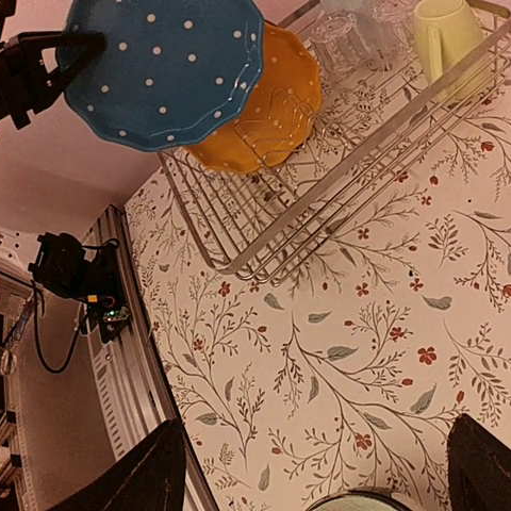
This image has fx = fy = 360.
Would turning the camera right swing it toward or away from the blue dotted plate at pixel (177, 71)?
away from

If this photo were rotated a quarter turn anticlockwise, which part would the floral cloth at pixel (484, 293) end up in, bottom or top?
top

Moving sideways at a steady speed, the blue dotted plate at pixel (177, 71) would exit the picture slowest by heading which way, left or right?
right

